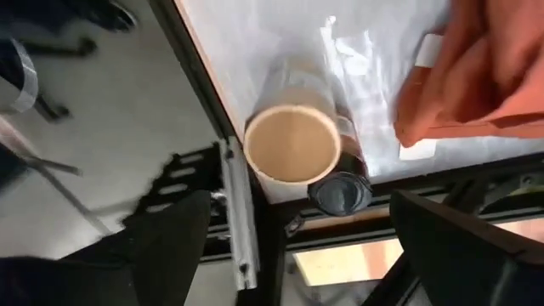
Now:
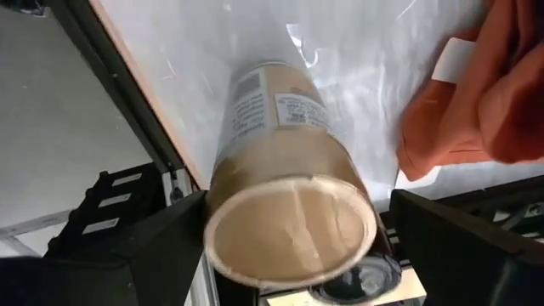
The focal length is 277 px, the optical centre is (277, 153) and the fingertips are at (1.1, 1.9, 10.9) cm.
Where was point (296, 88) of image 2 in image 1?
[308, 70]
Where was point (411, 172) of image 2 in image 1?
[404, 140]
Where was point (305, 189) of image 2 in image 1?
[294, 111]
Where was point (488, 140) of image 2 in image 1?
[452, 106]
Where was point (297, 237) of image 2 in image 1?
[295, 145]
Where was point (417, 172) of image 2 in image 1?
[409, 140]
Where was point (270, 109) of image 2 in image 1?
[285, 77]
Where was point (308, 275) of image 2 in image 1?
[304, 178]
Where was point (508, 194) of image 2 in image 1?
[501, 165]
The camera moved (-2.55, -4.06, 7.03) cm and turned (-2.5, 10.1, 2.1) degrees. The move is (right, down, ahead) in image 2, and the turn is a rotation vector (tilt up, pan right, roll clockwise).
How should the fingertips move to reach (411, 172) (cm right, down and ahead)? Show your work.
Same point in image 1: (404, 140)
Lens distortion: small
With the camera's turn undone = (404, 140) rotated by (2.5, -10.1, -2.1) degrees = (348, 125)
Disparity in x = 348 - 411 = -63 px
Pixels from centre = 348 - 277 = 71 px
Depth = (focal length · move right - pixels from centre · move ahead) / disparity = (277 · (-2.55) - 71 · 7.03) / (-63) = (-706.35 - 499.13) / (-63) = -1205.48 / (-63) = 19.1 cm
Right of the camera = (x - centre x) · depth / focal length = (411 - 277) · 19.1 / 277 = 9.2 cm
Down from the camera = (y - centre y) · depth / focal length = (172 - 153) · 19.1 / 277 = 1.3 cm
Offset = (right, down, depth) - fingertips = (9.2, 1.3, 19.1) - (1.1, 1.9, 10.9) = (8.1, -0.6, 8.2) cm
Between the fingers? no
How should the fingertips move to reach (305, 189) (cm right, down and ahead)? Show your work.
Same point in image 1: (294, 111)
Lens distortion: small
With the camera's turn undone = (294, 111) rotated by (2.5, -10.1, -2.1) degrees = (243, 99)
Disparity in y = 99 - 189 = -90 px
Pixels from centre = 99 - 153 = -54 px
Depth = (focal length · move down - pixels from centre · move ahead) / disparity = (277 · (-4.06) - (-54) · 7.03) / (-90) = (-1124.62 - (-379.62)) / (-90) = -745 / (-90) = 8.3 cm
Right of the camera = (x - centre x) · depth / focal length = (305 - 277) · 8.3 / 277 = 0.8 cm
Down from the camera = (y - centre y) · depth / focal length = (189 - 153) · 8.3 / 277 = 1.1 cm
Offset = (right, down, depth) - fingertips = (0.8, 1.1, 8.3) - (1.1, 1.9, 10.9) = (-0.3, -0.8, -2.6) cm
Between the fingers? maybe
